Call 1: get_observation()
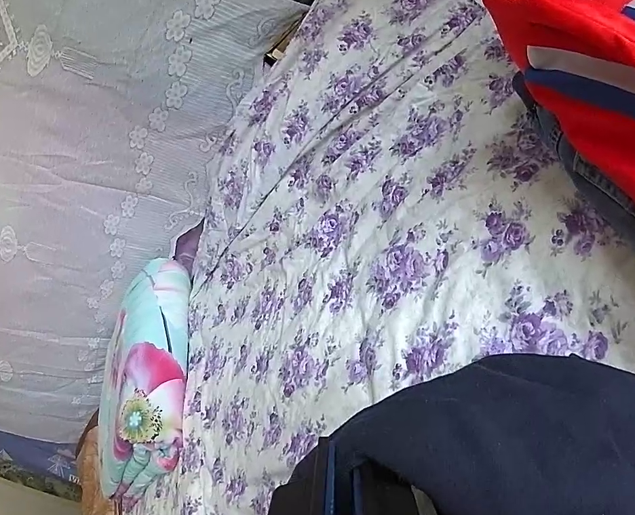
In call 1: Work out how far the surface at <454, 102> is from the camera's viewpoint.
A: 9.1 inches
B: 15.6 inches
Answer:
B
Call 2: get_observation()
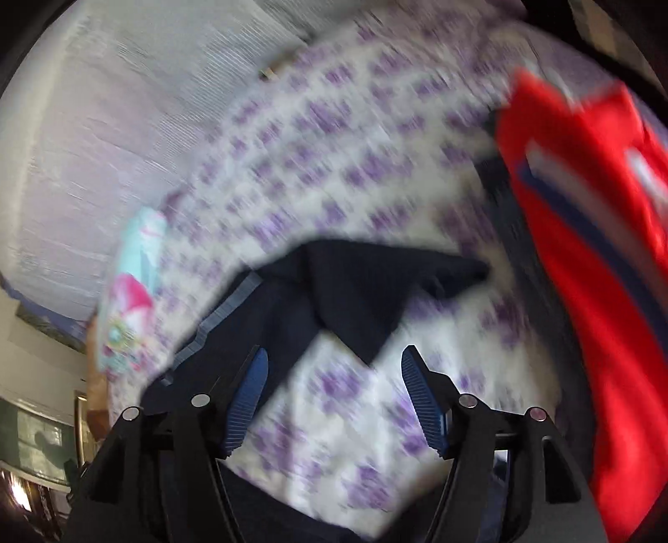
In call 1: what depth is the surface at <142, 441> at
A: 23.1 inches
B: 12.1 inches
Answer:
A
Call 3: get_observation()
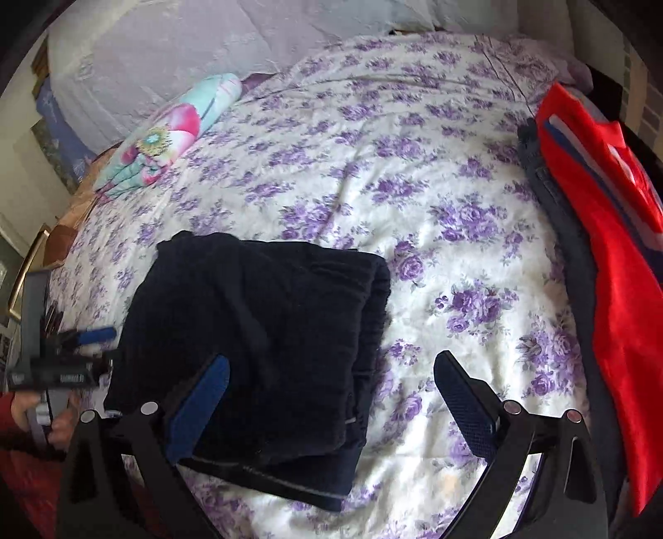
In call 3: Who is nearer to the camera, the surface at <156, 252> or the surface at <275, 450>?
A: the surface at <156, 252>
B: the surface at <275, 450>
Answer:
B
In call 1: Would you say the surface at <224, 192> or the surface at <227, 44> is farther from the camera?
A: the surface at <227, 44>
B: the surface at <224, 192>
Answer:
B
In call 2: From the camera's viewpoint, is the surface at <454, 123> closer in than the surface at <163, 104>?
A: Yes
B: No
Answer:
A
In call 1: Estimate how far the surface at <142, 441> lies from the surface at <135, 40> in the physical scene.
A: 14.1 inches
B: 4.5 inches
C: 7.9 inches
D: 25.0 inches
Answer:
D
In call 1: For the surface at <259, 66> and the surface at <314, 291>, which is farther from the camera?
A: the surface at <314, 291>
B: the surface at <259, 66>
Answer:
B
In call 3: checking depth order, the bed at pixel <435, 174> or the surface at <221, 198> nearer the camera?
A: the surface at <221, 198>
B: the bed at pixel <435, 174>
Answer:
B
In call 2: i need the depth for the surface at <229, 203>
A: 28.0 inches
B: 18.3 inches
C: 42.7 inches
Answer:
B
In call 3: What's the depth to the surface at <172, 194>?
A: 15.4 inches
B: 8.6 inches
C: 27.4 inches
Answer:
A
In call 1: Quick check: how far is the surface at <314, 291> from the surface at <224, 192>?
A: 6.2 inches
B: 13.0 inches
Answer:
B
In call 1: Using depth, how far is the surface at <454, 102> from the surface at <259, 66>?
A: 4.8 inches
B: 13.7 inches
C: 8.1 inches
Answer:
B
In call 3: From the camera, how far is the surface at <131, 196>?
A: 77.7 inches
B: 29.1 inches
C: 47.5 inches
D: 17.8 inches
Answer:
D
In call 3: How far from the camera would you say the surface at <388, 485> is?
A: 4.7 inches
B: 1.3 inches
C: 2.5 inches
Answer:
A
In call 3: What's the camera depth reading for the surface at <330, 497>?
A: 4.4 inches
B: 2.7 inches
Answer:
A
